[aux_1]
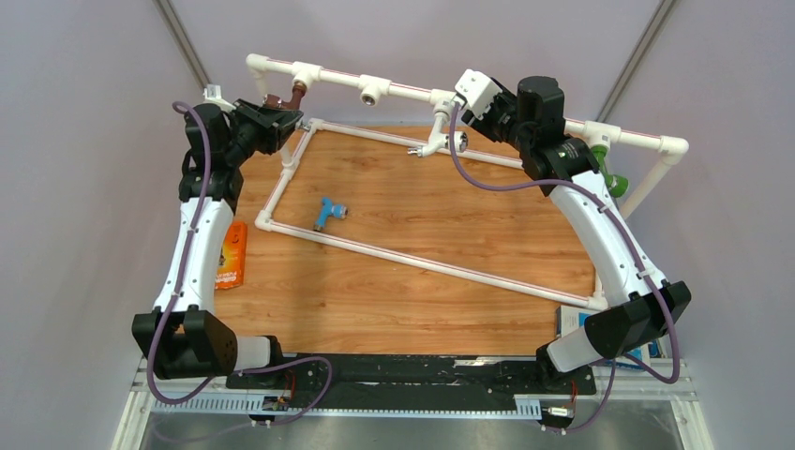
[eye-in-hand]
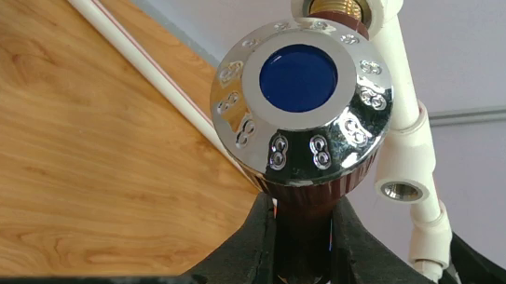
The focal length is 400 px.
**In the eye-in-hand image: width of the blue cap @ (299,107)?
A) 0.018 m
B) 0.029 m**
A) 0.018 m

